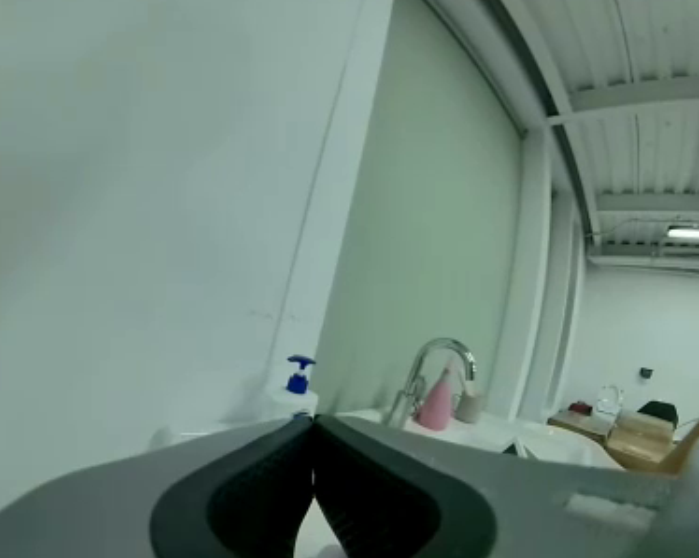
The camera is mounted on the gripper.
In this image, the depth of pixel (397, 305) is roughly 0.932 m.
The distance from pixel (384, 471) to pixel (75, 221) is 0.425 m.
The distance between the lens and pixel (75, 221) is 0.260 m.
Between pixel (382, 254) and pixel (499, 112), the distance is 1.562 m.
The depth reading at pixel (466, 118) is 1.251 m.
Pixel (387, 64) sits 0.838 m from the camera.
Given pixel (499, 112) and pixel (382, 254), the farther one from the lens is pixel (499, 112).
